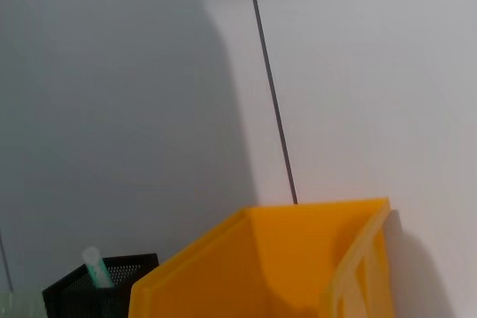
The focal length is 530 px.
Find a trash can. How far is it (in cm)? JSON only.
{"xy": [265, 269], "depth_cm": 51.6}
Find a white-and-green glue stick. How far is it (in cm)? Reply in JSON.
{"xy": [97, 267], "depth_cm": 47.8}
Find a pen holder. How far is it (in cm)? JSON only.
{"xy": [101, 296], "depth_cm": 41.4}
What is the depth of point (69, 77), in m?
0.61
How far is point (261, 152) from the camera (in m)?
0.53
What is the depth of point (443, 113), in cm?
45.6
